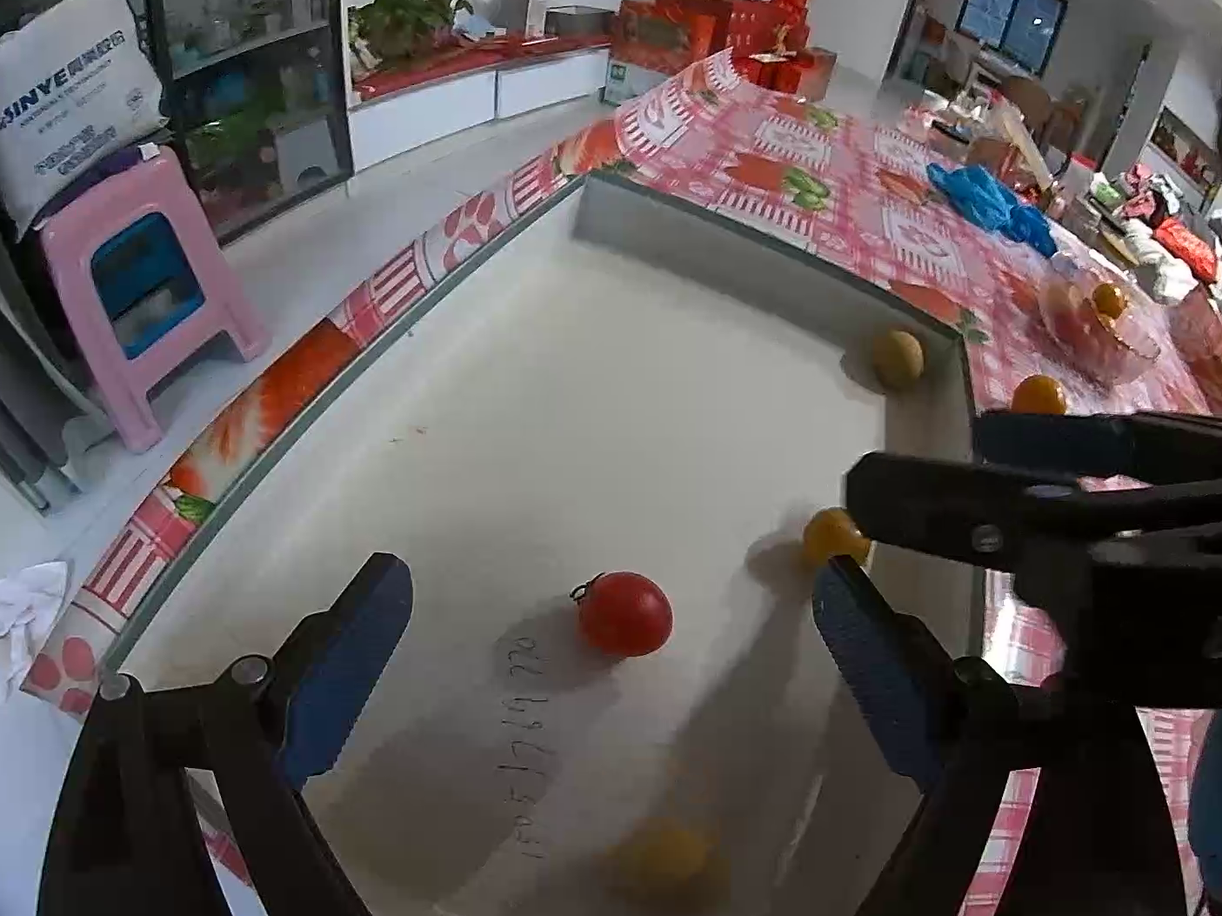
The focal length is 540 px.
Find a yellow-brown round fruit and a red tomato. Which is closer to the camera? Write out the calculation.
Yellow-brown round fruit: pixel (898, 354), depth ≈ 22.3 cm
Red tomato: pixel (622, 610), depth ≈ 12.9 cm
Compare the depths: 12.9 < 22.3
Closer to the camera: red tomato
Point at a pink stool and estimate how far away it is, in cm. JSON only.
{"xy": [168, 244], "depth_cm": 65.2}
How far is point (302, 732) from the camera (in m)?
0.059
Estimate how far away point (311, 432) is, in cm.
13.9
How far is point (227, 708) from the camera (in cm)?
5.5
